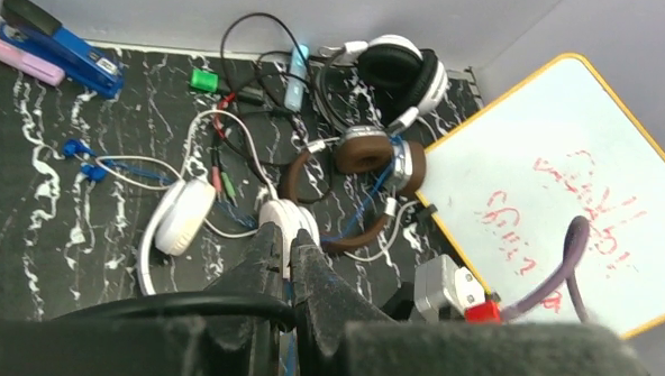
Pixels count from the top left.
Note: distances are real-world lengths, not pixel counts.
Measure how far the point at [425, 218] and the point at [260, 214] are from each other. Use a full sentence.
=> Measured point to point, the point at [425, 218] and the point at [260, 214] are 266 millimetres apart.
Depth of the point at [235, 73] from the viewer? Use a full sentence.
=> The point at [235, 73] lies at roughly 682 millimetres from the camera.
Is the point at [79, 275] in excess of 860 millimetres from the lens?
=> no
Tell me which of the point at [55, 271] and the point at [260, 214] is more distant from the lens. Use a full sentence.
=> Of the pair the point at [55, 271] and the point at [260, 214], the one farther out is the point at [260, 214].
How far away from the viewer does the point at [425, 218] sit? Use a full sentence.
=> The camera sees the point at [425, 218] at a depth of 727 millimetres.
